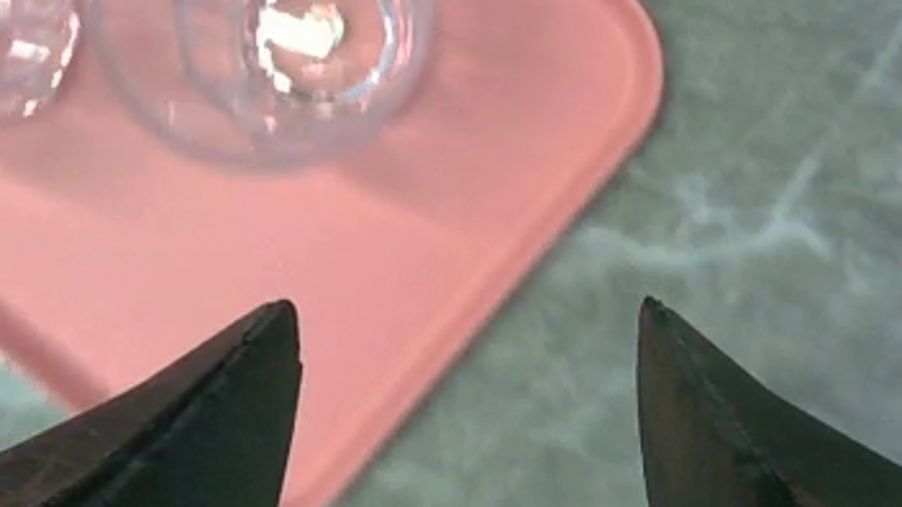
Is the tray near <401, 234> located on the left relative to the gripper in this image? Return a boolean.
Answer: True
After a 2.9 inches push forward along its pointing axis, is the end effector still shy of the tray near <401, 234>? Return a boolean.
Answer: True
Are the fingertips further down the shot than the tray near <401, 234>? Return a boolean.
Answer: True
